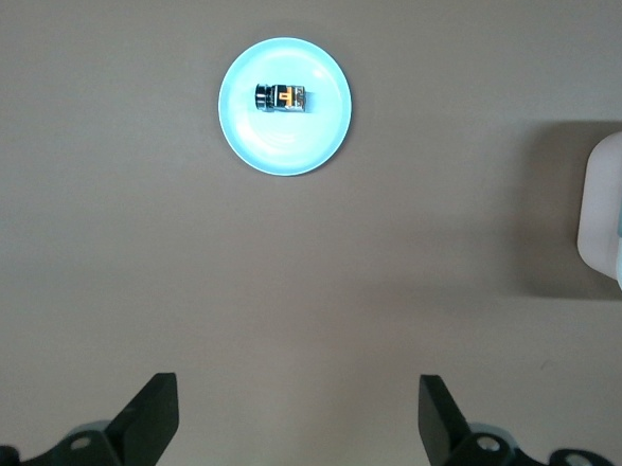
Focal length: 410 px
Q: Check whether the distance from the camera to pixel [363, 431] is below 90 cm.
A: yes
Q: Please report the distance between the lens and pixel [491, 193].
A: 58.5 cm
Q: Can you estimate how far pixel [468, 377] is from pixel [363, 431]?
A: 18.9 cm
